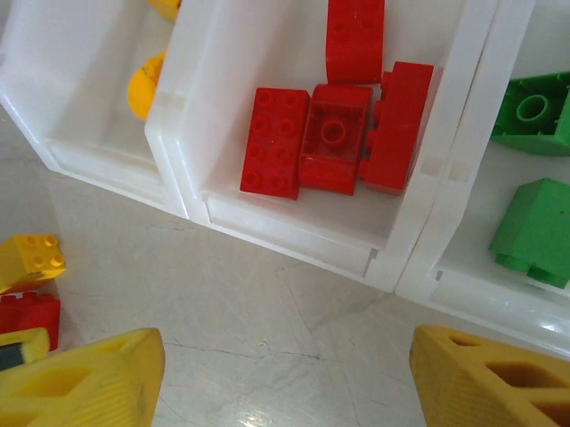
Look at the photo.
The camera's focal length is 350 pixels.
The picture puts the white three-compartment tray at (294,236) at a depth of eighteen centimetres.
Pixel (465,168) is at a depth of twelve centimetres.
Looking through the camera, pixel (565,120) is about fifteen centimetres away.
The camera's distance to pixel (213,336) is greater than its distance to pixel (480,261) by five centimetres.
